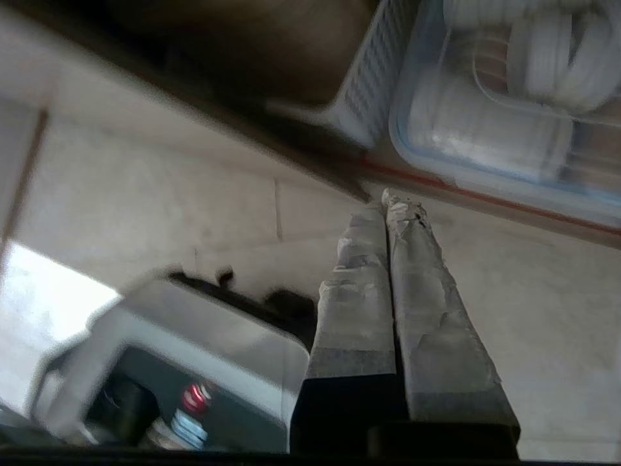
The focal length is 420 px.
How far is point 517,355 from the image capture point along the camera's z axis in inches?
23.19

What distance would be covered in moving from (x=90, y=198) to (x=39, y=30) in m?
0.872

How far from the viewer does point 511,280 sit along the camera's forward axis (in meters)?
0.602

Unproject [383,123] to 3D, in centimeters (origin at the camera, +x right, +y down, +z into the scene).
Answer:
(10.6, -15.9, 59.4)

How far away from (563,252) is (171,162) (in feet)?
2.451

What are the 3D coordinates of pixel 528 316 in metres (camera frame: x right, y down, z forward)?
(0.324, 0.123, 0.587)

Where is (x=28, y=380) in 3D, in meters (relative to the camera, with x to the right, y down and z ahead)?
(-0.640, 0.337, 1.010)

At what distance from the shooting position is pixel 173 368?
0.547 meters

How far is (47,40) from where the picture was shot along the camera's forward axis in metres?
0.193

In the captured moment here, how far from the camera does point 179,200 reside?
874 mm

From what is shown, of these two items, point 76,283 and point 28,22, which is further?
point 76,283

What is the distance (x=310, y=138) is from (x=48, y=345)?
79.9 centimetres

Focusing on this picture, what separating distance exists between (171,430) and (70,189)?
678 millimetres

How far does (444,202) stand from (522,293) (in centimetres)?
19.4

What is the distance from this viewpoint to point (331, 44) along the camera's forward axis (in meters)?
0.439

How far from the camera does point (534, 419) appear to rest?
57.2 cm

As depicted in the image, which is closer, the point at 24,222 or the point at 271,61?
the point at 271,61

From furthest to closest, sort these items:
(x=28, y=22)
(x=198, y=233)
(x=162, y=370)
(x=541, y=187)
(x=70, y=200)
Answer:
1. (x=70, y=200)
2. (x=198, y=233)
3. (x=162, y=370)
4. (x=541, y=187)
5. (x=28, y=22)

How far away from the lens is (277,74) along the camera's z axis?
497mm

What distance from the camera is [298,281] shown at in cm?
74.8

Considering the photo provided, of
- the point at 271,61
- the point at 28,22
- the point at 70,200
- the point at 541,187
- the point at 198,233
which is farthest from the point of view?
the point at 70,200

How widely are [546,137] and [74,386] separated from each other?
2.224 feet

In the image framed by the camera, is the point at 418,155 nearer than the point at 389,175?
Yes
